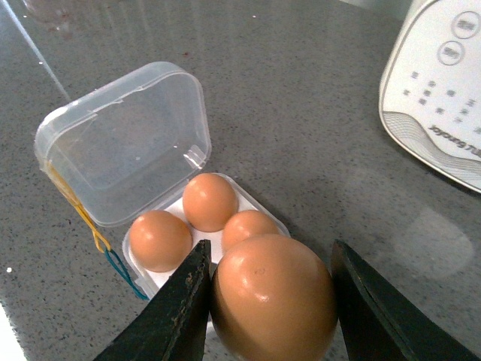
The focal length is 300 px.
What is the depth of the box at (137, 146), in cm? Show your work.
True span ≈ 11.6 cm
Edge pixels: (39, 162), (208, 135)
Span in pixels = √((208 − 39)² + (162 − 135)²) = 171 px
Distance from the camera = focal length × true span / span in pixels = 300 × 11.6 / 171 = 20.4 cm
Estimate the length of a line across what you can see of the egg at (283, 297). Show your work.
True span ≈ 3.6 cm
Edge pixels: (211, 297), (334, 297)
Span in pixels = 334 − 211 = 123 px
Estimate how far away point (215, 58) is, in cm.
43.3
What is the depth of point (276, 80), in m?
0.385
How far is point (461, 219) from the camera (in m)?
0.241
